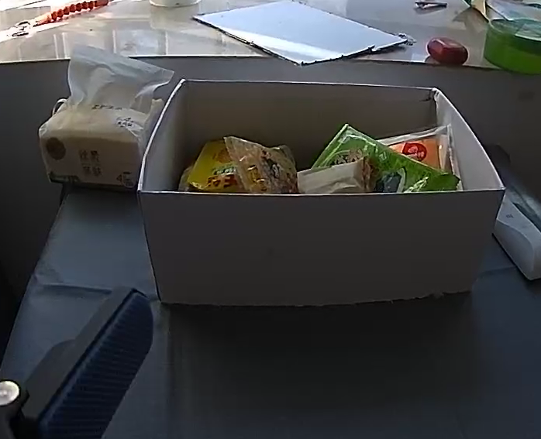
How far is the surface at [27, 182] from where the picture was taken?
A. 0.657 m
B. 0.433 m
A. 0.657 m
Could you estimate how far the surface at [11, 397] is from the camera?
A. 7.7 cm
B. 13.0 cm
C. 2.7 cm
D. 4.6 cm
A. 7.7 cm
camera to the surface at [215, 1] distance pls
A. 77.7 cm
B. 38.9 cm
A. 77.7 cm
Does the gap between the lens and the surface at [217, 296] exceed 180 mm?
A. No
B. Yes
B. Yes
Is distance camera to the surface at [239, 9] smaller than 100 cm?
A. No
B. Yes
B. Yes
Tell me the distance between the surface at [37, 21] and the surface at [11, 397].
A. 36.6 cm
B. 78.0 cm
B. 78.0 cm
